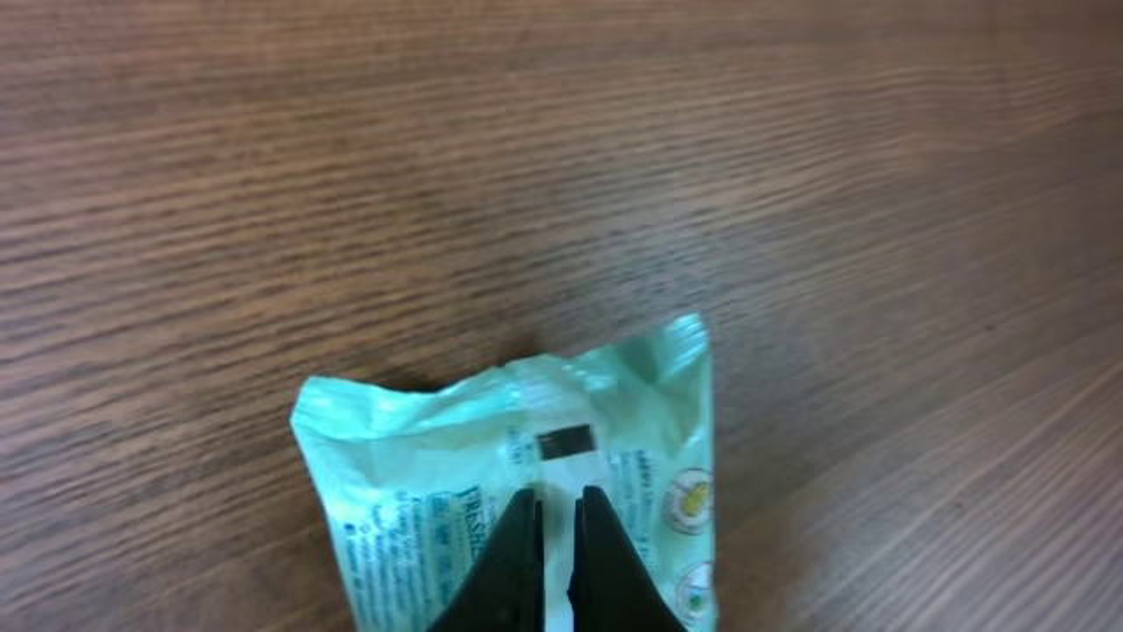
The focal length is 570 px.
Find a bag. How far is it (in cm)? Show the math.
Position in the image: (423, 459)
Edges: (314, 482), (709, 472)
Apparent span = √((709 − 314)² + (482 − 472)²) = 395 px
Physical span ≈ 8.0 cm
Depth = focal length × physical span ÷ apparent span = 570 × 8.0 ÷ 395 = 11.5 cm
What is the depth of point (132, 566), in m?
0.100
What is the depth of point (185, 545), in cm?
10.3
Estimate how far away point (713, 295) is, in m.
0.163
